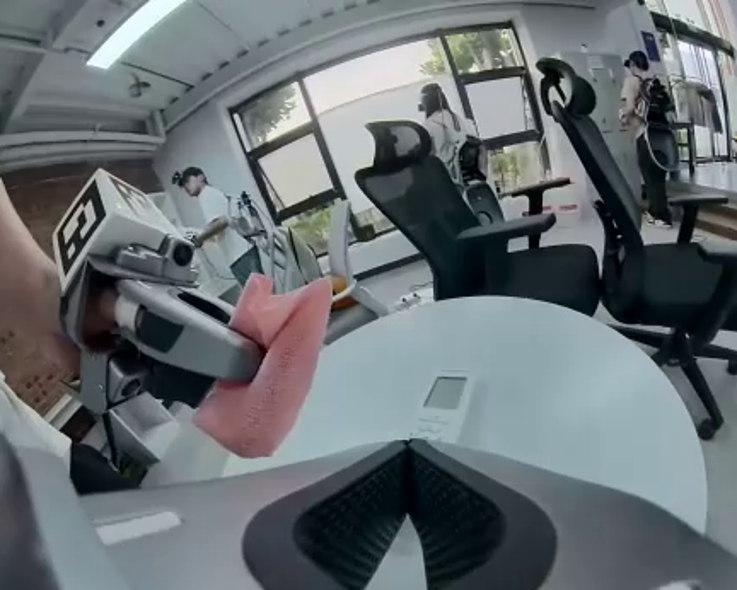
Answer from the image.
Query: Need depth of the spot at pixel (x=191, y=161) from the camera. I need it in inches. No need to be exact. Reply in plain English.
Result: From where the picture was taken, the spot at pixel (x=191, y=161) is about 100 inches away.
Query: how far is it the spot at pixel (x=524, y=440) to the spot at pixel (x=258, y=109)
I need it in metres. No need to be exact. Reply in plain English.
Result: From the spot at pixel (x=524, y=440) to the spot at pixel (x=258, y=109) it is 3.46 metres.
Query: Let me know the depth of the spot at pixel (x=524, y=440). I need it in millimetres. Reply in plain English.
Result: The camera sees the spot at pixel (x=524, y=440) at a depth of 166 millimetres.
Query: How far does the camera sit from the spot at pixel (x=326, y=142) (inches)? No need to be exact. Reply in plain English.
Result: The distance between the lens and the spot at pixel (x=326, y=142) is 103 inches.
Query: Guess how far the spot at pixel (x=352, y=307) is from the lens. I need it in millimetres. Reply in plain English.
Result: The spot at pixel (x=352, y=307) appears at a camera distance of 1085 millimetres.
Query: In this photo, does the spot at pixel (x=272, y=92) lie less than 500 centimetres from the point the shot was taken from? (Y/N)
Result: Y
